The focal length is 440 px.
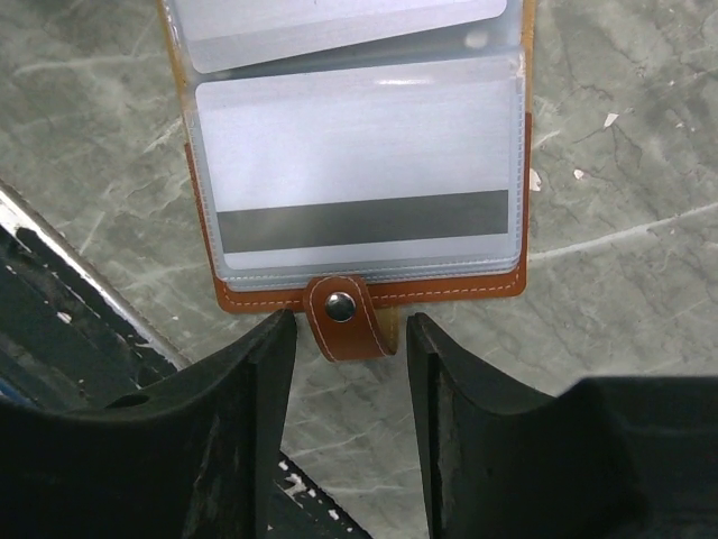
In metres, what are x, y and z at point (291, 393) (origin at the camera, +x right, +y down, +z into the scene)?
(-0.029, 0.048, 0.167)

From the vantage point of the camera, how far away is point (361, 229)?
13.2 cm

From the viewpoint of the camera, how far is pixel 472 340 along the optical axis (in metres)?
0.157

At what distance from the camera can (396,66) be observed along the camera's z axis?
117mm

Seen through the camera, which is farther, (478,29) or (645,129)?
(645,129)

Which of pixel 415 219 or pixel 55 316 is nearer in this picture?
pixel 415 219

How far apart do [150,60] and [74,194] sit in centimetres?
5.2

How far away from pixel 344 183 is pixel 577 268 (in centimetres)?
8.3

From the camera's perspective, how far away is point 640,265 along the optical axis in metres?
0.146

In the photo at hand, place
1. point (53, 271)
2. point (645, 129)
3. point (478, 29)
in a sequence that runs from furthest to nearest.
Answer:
point (53, 271)
point (645, 129)
point (478, 29)

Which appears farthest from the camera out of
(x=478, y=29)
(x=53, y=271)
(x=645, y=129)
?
(x=53, y=271)

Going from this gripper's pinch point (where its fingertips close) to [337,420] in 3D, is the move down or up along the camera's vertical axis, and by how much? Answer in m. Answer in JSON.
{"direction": "down", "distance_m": 0.043}

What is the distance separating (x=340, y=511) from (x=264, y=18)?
0.600 ft

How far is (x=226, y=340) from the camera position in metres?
0.161

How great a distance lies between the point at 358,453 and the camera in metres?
0.175

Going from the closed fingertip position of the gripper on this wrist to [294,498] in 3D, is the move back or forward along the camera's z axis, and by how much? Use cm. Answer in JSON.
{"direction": "forward", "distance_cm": 3.3}

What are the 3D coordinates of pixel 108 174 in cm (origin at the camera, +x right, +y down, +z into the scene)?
(-8.4, -3.0, 14.2)

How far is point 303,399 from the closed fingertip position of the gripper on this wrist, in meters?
0.044

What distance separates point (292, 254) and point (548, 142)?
0.086 metres

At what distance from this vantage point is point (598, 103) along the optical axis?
13.0 centimetres

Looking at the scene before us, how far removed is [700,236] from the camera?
0.142 meters

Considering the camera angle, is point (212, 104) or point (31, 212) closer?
point (212, 104)

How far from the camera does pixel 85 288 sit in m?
0.155

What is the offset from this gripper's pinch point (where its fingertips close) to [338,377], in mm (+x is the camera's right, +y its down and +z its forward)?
(-8, 25, 14)

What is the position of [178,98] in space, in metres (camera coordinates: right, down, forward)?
(-0.058, -0.051, 0.134)

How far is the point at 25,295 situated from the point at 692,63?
229 millimetres

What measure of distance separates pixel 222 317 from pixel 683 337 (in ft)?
0.537
